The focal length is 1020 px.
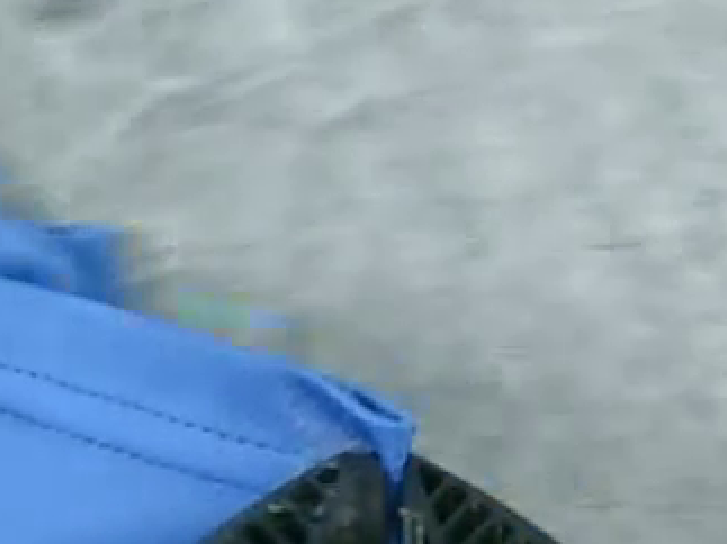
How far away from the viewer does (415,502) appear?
0.411 ft

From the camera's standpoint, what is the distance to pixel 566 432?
208mm

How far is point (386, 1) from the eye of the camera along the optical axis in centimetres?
19.6

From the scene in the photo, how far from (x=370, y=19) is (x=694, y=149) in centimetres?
6.9

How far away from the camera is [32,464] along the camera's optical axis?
15.5 centimetres

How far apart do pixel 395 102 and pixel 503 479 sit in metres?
0.08

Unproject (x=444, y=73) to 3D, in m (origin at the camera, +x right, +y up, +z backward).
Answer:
(0.016, 0.038, -0.198)

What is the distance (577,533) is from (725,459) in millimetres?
36

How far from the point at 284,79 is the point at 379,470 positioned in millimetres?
90

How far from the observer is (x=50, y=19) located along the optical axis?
0.636ft

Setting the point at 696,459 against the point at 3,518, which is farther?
the point at 696,459

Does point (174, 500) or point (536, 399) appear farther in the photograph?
point (536, 399)

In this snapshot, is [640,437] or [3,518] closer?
[3,518]

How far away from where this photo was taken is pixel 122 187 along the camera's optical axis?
0.20m

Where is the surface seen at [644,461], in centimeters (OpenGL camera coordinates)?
(5.9, -4.0, -21.0)

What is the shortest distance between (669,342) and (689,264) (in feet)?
0.06

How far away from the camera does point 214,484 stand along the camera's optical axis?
0.15 metres

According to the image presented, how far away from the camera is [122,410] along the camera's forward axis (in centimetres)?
15.2

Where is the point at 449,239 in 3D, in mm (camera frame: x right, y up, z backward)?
(17, 6, -202)

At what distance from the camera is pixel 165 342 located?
0.494 ft
